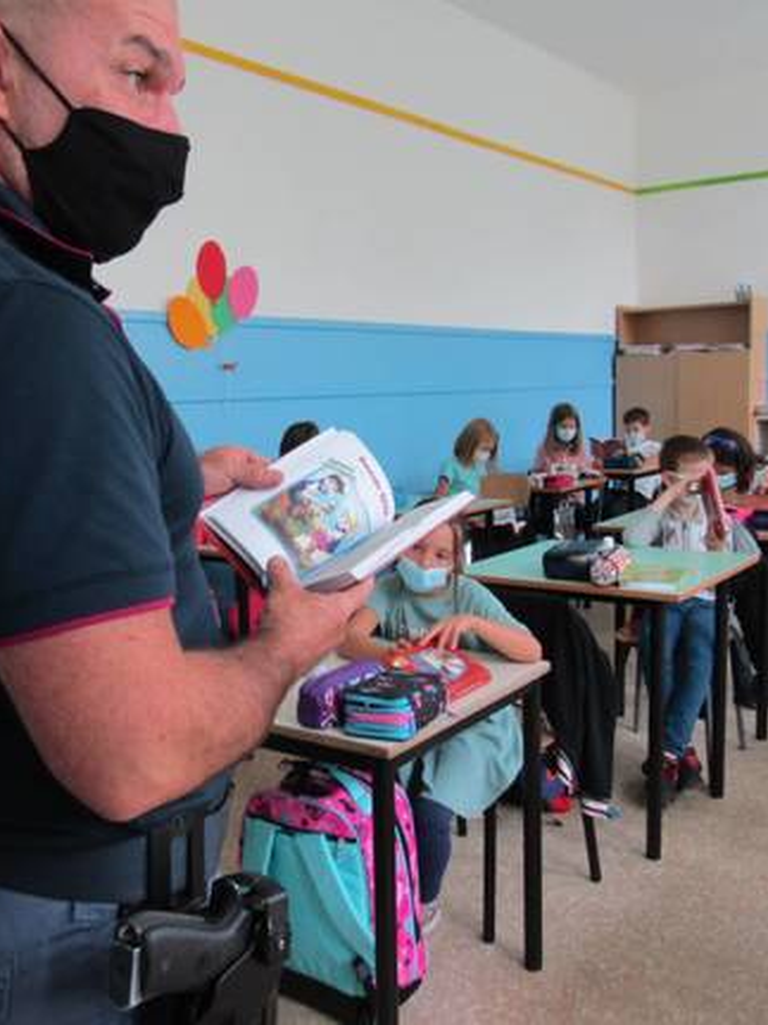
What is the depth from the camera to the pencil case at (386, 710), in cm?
185.4
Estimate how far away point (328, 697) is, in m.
1.883
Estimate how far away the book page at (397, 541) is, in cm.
100.5
